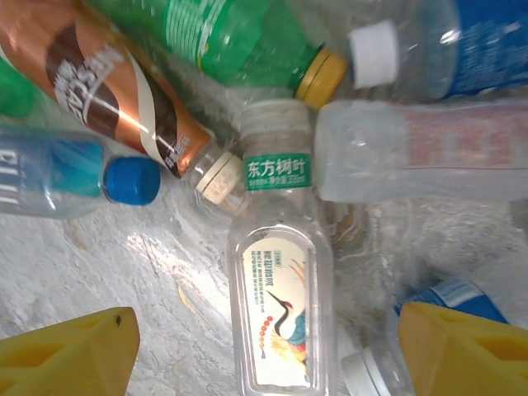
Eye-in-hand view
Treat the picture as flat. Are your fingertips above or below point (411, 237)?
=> Below.
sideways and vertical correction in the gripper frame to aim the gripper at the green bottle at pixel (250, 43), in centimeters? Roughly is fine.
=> Left: 1 cm / up: 7 cm.
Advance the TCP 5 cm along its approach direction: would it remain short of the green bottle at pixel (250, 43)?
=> Yes.
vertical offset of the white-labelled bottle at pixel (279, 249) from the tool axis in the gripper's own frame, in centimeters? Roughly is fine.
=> Down: 2 cm.
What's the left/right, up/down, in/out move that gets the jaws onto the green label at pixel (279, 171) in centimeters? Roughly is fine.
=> Right: 1 cm / up: 1 cm / forward: 9 cm.
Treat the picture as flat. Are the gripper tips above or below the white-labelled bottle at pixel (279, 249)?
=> Below.
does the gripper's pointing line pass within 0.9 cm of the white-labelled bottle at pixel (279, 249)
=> No.
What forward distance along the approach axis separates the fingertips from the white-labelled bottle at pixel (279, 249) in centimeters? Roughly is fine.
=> 7 cm.
